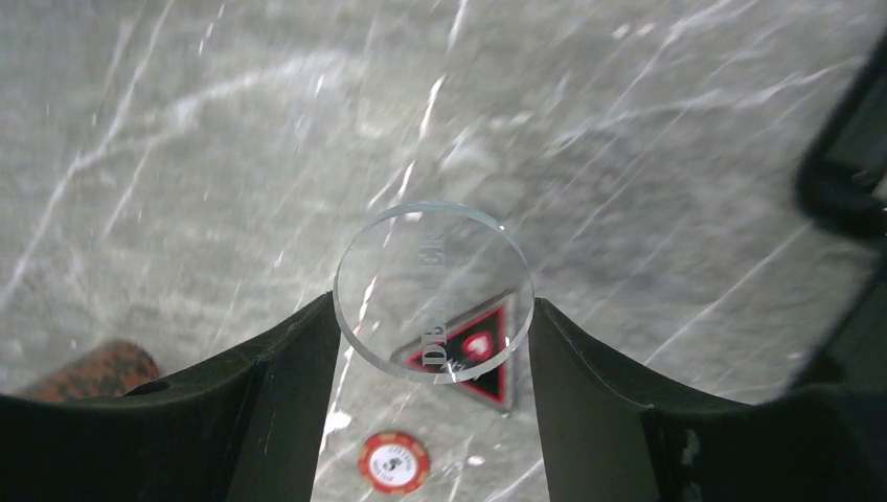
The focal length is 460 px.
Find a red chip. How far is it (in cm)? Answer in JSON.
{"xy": [392, 462], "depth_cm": 25.3}
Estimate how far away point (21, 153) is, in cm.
22.8
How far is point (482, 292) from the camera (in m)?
0.226
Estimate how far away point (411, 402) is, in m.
0.246
